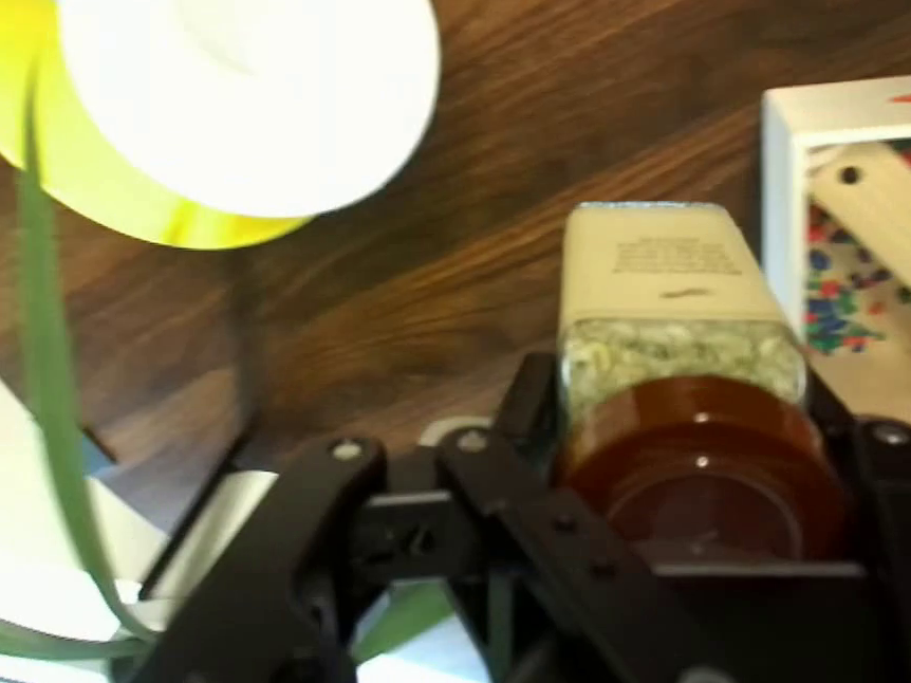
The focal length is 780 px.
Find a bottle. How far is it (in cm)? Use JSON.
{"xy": [695, 462], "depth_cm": 11.3}
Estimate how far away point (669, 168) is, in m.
0.340
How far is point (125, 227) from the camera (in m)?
0.317
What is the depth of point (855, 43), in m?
0.305
